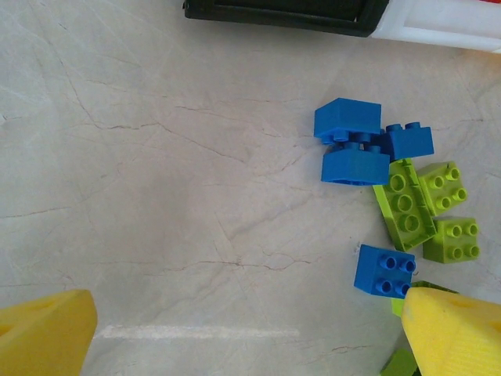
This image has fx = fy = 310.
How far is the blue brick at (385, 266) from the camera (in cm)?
20.9
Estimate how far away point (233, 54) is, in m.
0.203
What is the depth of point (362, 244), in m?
0.224
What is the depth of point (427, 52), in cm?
24.3
